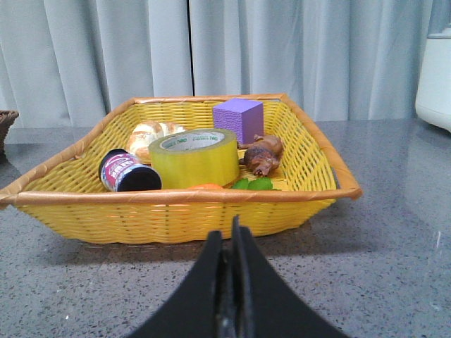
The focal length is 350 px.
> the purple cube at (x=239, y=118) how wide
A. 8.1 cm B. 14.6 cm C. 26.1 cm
A. 8.1 cm
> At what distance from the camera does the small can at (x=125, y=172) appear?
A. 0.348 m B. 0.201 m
A. 0.348 m
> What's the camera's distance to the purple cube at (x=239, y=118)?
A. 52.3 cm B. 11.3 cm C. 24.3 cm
A. 52.3 cm
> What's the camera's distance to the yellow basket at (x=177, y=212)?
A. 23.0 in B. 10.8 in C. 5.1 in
B. 10.8 in
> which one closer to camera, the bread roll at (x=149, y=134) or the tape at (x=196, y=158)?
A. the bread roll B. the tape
B. the tape
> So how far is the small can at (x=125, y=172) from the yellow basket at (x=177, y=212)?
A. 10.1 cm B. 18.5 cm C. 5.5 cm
A. 10.1 cm
